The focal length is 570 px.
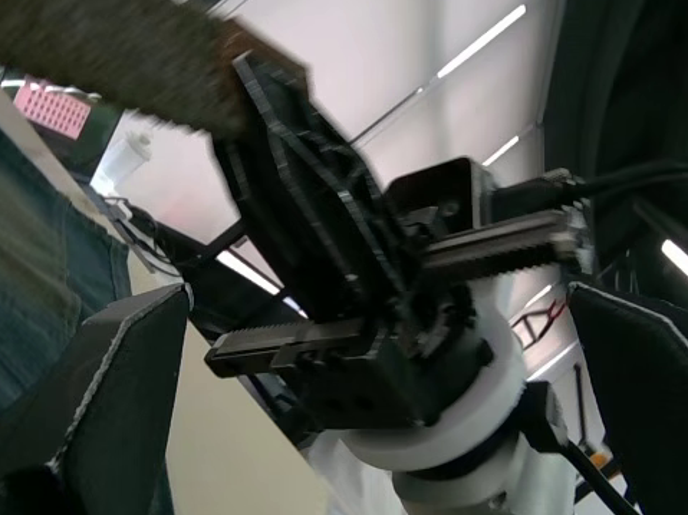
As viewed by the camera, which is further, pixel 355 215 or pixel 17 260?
pixel 17 260

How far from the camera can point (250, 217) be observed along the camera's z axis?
0.135 m

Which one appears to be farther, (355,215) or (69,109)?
(69,109)

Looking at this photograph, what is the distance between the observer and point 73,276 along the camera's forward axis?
1.376ft

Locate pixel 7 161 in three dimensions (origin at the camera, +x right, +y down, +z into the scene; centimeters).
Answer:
(-28.5, -8.2, 46.9)

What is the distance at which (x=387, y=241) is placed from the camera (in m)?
0.140

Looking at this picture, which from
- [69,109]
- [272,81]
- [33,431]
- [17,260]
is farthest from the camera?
[69,109]

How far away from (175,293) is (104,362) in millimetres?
28

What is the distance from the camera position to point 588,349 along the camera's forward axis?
103mm

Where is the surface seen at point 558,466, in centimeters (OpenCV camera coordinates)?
(8.1, 8.0, 21.5)

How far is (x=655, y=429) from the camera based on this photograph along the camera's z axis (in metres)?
0.080

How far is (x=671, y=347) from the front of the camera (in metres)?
0.076

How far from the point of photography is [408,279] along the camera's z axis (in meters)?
0.148

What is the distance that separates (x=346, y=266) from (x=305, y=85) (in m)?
0.044

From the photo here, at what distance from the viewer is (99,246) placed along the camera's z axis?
0.520m

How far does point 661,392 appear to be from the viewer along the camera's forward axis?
0.078 metres

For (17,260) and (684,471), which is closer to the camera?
(684,471)

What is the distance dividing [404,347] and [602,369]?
63 mm

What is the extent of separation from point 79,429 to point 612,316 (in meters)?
0.080

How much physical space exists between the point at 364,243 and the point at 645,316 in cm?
6.5

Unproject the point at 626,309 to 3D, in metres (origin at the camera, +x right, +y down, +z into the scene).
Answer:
(0.044, 0.008, 0.089)

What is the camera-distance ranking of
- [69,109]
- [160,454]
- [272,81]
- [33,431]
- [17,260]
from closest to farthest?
[33,431], [160,454], [272,81], [17,260], [69,109]
